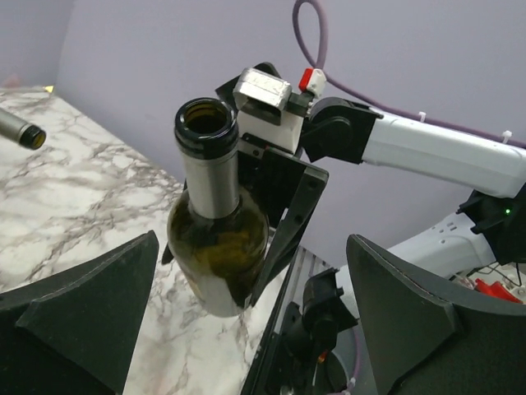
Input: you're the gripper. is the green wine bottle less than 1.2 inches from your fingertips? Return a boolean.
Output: false
